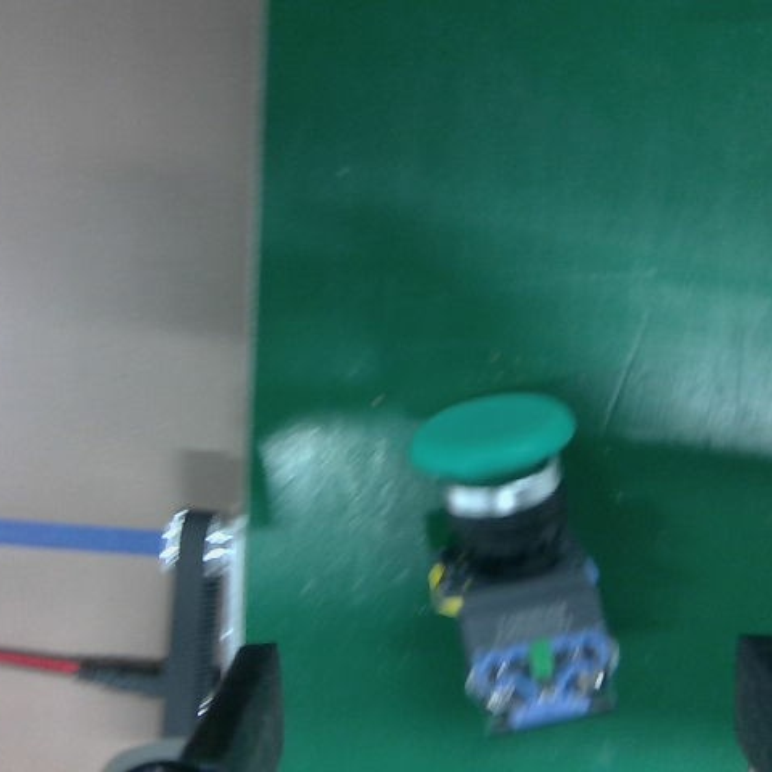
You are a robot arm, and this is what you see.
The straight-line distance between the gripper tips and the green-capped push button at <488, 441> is 0.05 meters.
